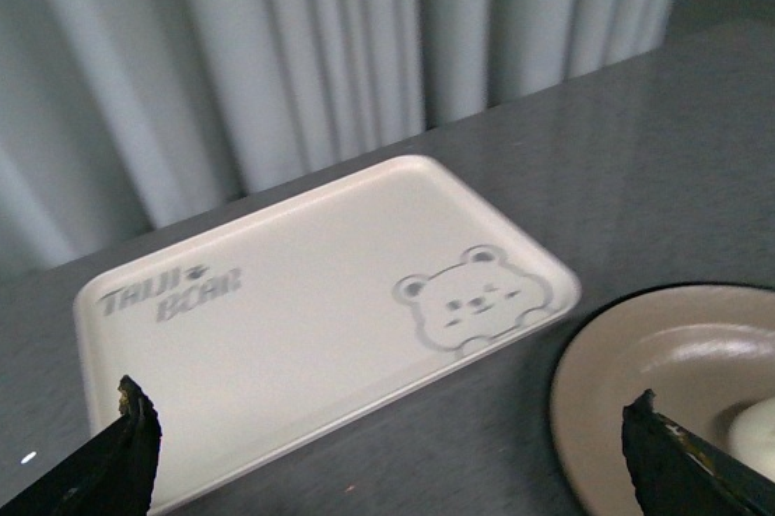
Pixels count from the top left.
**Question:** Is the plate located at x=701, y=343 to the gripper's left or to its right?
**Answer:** Right.

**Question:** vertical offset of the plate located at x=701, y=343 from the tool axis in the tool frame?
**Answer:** Down by 13.3 cm.

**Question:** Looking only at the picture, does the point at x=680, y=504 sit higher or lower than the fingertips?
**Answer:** Lower.

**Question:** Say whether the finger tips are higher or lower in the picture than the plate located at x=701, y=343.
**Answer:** Lower.

